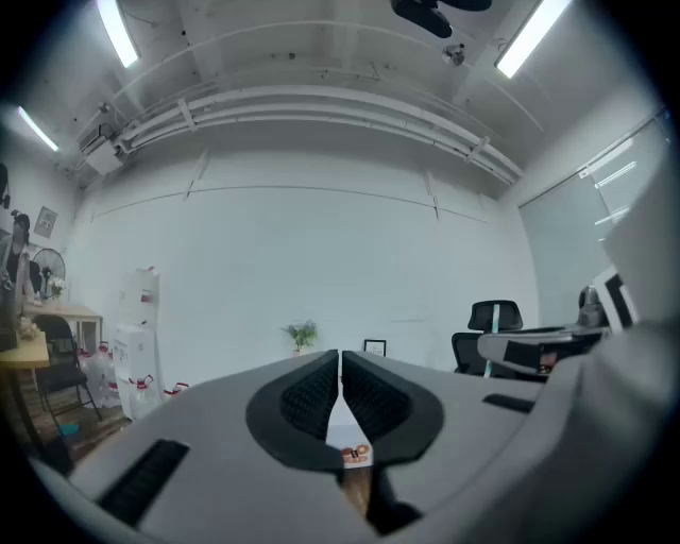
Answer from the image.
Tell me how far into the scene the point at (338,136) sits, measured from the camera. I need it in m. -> 1.618 m.
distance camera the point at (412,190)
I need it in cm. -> 154.2 cm.
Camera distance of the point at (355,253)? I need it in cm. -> 127.7 cm.
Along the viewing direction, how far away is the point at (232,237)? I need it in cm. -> 117.0 cm.
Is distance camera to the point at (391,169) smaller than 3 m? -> Yes.
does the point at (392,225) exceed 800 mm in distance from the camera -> Yes.
